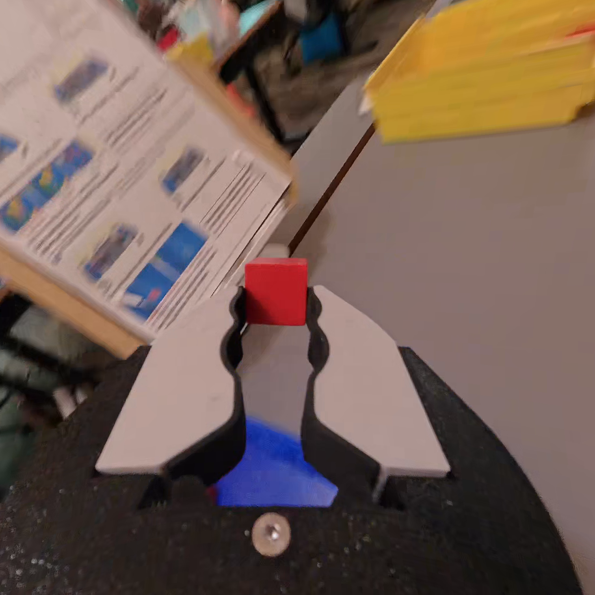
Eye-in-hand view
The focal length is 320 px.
Relative to the camera, point (168, 311) sits at a depth of 35 cm.
Looking through the camera, point (99, 375) is about 178 cm away.
Of point (380, 447) and point (365, 257), the more remote from the camera is point (365, 257).
The distance between the lens and point (536, 341) is 31 cm.
The distance from the camera to point (282, 274) is 13 cm.
Point (67, 289) has a depth from the camera of 31 cm.
